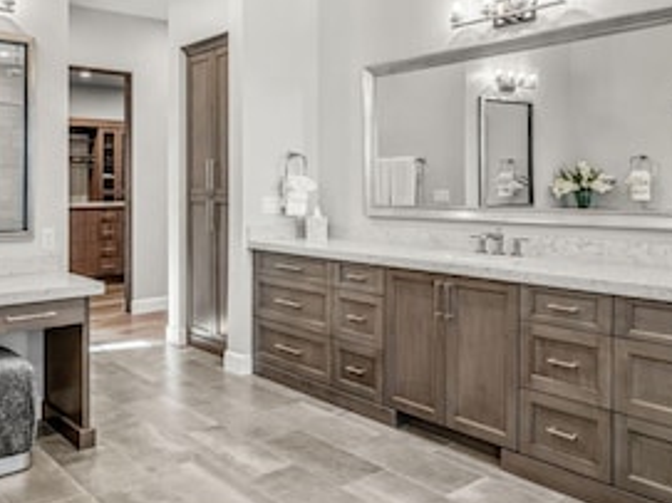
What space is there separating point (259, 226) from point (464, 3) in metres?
1.86

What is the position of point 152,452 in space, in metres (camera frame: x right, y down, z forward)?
(-0.88, 0.93, 3.15)

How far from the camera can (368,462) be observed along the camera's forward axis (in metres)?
3.25

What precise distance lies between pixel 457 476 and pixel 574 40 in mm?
2135

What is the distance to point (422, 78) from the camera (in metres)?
4.10

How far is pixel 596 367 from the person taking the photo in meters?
2.90

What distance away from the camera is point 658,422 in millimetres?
2763

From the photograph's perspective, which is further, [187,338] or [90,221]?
[90,221]

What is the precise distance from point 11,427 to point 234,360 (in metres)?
1.92

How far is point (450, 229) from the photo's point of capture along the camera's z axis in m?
4.04

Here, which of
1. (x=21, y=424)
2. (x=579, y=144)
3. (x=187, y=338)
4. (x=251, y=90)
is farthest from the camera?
(x=187, y=338)

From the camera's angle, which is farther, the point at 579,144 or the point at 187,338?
the point at 187,338

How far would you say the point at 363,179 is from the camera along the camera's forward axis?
4.46m

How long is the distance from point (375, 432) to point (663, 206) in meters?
1.72

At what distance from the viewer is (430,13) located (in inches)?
159

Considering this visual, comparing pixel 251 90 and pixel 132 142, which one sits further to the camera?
pixel 132 142

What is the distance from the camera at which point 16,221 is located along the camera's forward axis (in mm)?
3194

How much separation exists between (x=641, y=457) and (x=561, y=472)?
34cm

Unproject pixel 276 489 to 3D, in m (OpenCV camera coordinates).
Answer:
(-0.27, 0.97, 2.89)

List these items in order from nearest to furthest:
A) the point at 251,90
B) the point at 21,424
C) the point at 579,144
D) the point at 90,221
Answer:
the point at 21,424, the point at 579,144, the point at 251,90, the point at 90,221

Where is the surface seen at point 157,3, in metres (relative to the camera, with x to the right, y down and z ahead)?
(-1.63, -2.25, 5.73)

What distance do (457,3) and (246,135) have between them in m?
1.50
